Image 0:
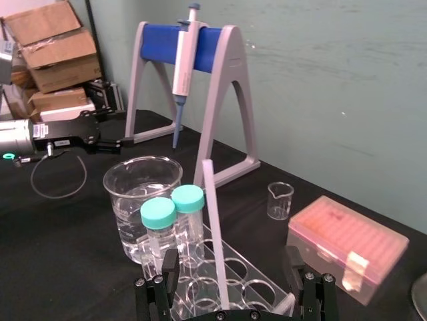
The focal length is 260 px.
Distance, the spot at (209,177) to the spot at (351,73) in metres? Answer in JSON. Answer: {"answer_m": 0.604}
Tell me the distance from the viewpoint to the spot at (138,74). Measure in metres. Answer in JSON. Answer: {"answer_m": 0.603}
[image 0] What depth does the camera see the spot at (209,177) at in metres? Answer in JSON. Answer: {"answer_m": 0.181}
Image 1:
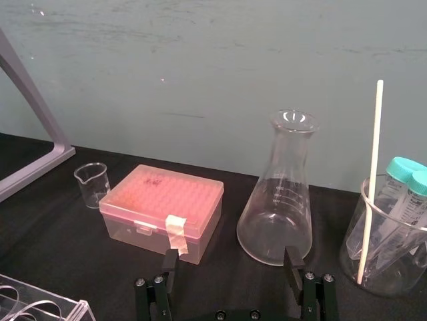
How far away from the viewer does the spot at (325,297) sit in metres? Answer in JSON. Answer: {"answer_m": 0.142}
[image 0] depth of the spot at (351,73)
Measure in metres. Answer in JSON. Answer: {"answer_m": 0.629}
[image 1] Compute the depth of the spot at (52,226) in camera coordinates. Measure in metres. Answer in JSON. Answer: {"answer_m": 0.320}
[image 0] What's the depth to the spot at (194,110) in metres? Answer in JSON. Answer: {"answer_m": 1.143}
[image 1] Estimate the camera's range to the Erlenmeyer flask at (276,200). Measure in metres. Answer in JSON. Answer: {"answer_m": 0.249}
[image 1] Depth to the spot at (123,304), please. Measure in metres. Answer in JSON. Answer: {"answer_m": 0.241}
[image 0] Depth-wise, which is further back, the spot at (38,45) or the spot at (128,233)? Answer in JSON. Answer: {"answer": "spot at (38,45)"}
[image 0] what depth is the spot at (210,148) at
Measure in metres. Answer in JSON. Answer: {"answer_m": 0.447}
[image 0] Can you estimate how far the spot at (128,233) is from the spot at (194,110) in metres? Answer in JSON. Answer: {"answer_m": 0.886}
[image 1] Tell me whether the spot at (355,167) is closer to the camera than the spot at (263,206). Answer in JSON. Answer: {"answer": false}
